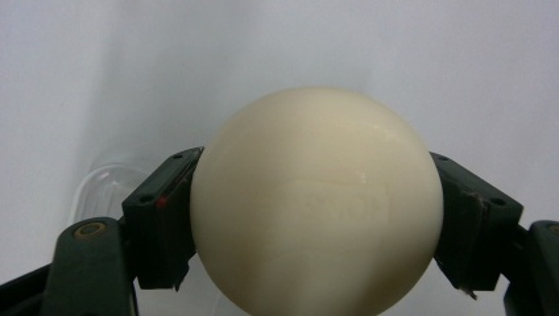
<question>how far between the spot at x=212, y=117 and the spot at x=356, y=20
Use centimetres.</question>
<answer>The direct distance between the spot at x=212, y=117 and the spot at x=356, y=20 works out to 9.2 cm.</answer>
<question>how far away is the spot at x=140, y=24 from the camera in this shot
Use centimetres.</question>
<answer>Relative to the camera, the spot at x=140, y=24 sits at a depth of 15.1 cm.</answer>
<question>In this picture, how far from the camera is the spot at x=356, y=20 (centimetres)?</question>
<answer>The range from the camera to the spot at x=356, y=20 is 14.9 cm.</answer>
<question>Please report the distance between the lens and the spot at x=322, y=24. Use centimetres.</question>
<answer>From the viewpoint of this photo, the spot at x=322, y=24 is 14.9 cm away.</answer>
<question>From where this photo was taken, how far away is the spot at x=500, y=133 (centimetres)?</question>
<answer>The image puts the spot at x=500, y=133 at a depth of 15.5 cm.</answer>
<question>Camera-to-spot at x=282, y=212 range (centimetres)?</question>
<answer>Measured from the camera, the spot at x=282, y=212 is 6.8 cm away.</answer>
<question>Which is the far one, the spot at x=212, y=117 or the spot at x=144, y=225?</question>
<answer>Out of the spot at x=212, y=117 and the spot at x=144, y=225, the one further from the camera is the spot at x=212, y=117.</answer>
